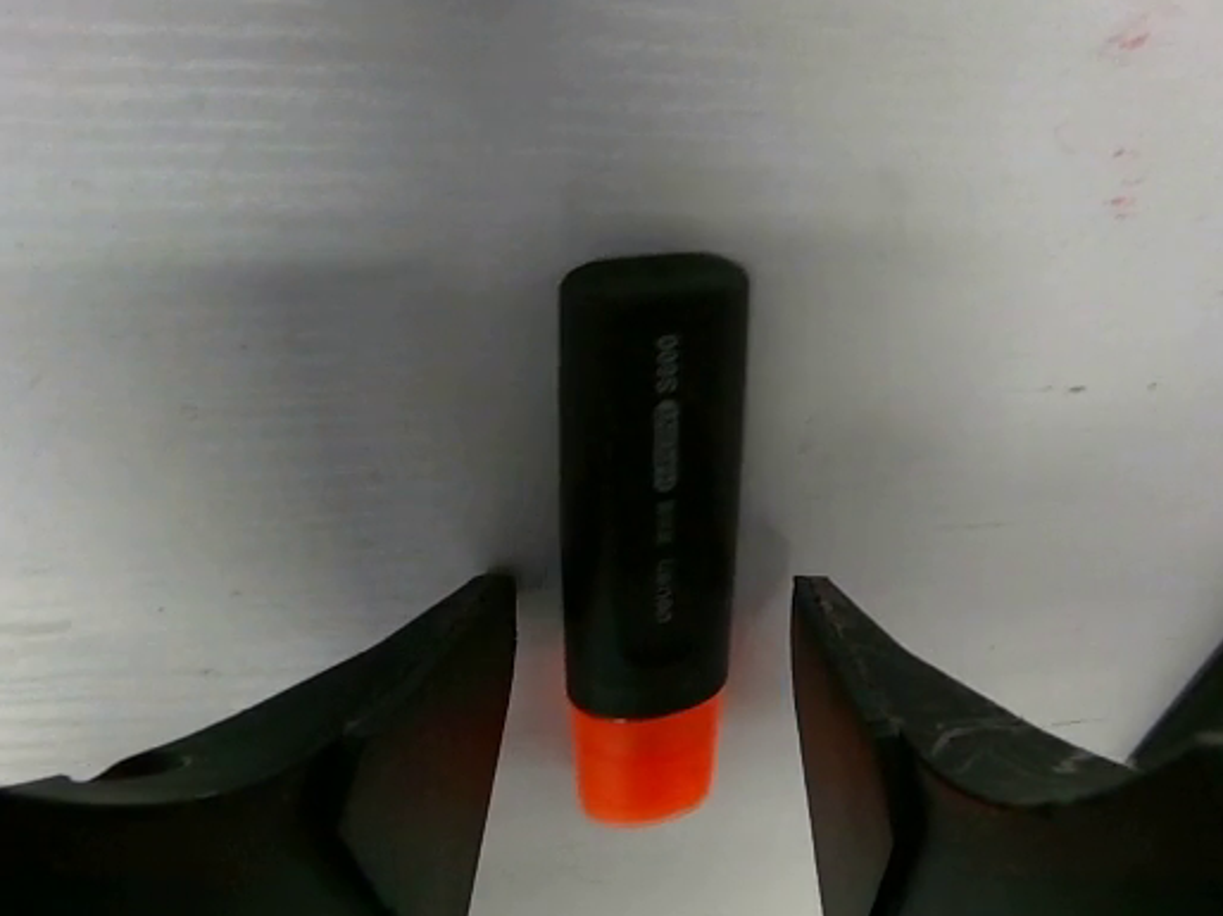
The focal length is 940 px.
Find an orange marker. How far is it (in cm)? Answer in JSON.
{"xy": [655, 327], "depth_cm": 11.3}
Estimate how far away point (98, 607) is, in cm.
13.5
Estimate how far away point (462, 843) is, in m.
0.12
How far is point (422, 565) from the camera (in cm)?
14.2
